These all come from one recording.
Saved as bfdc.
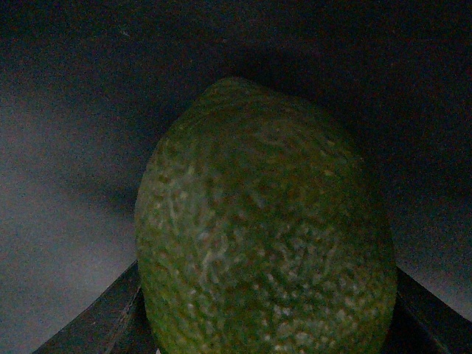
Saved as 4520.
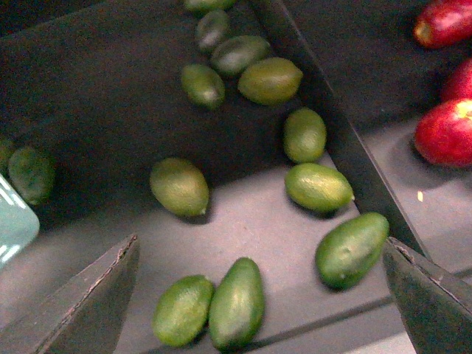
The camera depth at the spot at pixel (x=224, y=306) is 29.1 centimetres.
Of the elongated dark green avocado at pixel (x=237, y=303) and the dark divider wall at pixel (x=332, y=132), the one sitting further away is the dark divider wall.
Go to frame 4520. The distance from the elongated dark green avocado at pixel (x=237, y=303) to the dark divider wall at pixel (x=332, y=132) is 24.8 centimetres.
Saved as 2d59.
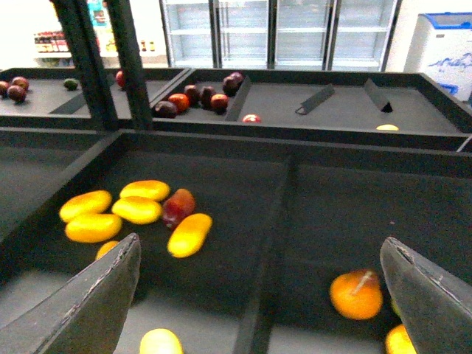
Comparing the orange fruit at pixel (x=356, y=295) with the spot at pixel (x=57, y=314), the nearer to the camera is the spot at pixel (x=57, y=314).
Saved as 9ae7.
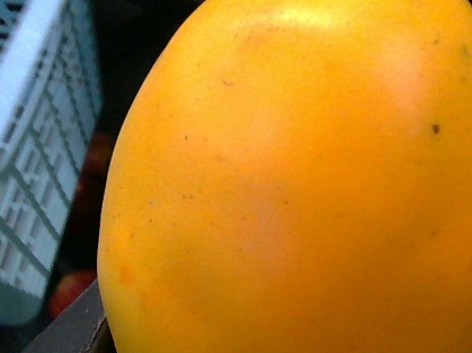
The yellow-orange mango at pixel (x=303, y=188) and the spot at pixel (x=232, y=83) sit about 1.8 centimetres from each other.
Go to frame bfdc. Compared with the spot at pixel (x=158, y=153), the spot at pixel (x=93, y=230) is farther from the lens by 4.4 centimetres.
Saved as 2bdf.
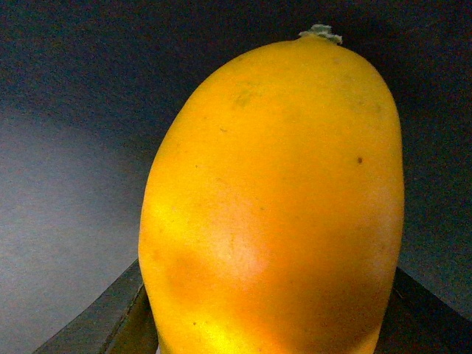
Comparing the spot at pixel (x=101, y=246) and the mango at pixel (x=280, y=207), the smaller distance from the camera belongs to the mango at pixel (x=280, y=207).
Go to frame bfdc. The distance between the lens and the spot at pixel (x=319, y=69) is 10.3 centimetres.
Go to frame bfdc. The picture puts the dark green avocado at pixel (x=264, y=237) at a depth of 5.3 centimetres.
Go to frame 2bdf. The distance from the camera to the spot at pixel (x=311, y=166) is 6.0 centimetres.
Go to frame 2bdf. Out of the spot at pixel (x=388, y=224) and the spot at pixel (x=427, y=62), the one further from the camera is the spot at pixel (x=427, y=62).
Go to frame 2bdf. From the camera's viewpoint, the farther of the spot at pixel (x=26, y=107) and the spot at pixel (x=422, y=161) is the spot at pixel (x=422, y=161).
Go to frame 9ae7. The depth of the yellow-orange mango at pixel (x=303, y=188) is 5.9 centimetres.
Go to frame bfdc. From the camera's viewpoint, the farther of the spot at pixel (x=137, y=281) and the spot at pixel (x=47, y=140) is the spot at pixel (x=47, y=140).
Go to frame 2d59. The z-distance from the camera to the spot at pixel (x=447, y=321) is 7.2 centimetres.
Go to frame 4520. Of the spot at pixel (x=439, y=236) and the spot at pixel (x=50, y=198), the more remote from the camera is the spot at pixel (x=50, y=198).
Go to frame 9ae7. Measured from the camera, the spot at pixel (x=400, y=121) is 5.9 centimetres away.
